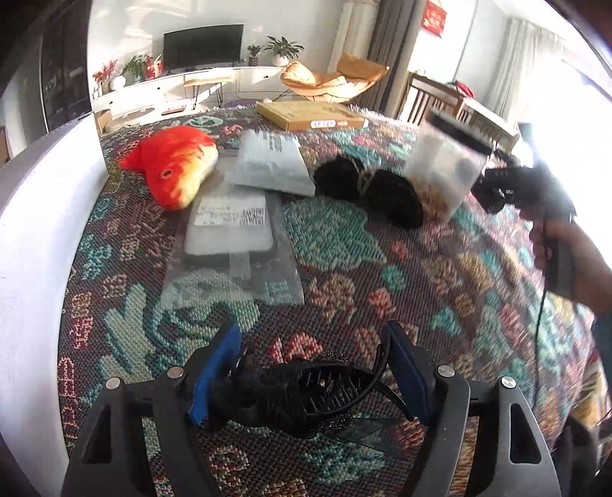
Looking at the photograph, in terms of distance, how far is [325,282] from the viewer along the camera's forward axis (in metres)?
0.180

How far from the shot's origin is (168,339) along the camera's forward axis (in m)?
0.130

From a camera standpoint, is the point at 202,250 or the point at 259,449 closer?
the point at 259,449

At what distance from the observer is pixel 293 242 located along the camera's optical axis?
0.655ft

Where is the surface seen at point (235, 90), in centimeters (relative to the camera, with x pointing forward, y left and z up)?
(196.0, 80.7, 188.3)

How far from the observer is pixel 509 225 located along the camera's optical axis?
0.318 metres

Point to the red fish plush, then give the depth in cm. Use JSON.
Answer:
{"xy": [174, 164], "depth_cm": 16.8}

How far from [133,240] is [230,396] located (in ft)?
0.573

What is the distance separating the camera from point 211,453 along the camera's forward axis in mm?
93

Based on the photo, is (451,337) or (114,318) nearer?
(114,318)

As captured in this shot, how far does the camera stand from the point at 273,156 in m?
0.226

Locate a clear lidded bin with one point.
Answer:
[444,168]

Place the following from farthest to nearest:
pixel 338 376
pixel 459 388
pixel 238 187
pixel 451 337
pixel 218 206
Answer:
1. pixel 238 187
2. pixel 218 206
3. pixel 451 337
4. pixel 338 376
5. pixel 459 388

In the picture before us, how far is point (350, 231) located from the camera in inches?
8.56

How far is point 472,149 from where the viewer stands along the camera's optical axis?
0.164 meters

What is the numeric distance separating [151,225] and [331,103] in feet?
1.546

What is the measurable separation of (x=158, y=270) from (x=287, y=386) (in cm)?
14.0

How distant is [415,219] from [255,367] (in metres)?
0.190

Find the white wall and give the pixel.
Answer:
(34, 237)

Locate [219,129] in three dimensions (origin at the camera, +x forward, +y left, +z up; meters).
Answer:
(0.330, 0.151, 0.226)
